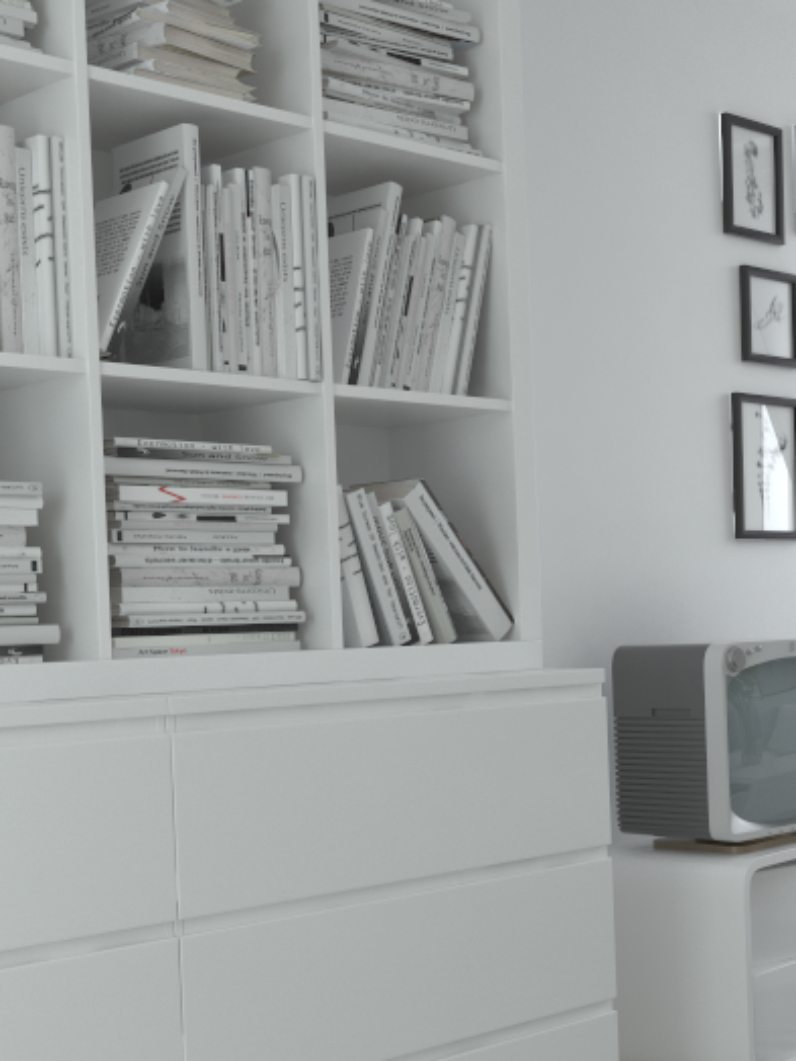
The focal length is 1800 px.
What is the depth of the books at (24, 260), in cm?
234.2
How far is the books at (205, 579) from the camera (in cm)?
255.3
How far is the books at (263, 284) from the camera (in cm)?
258.1
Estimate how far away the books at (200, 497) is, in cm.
252.1
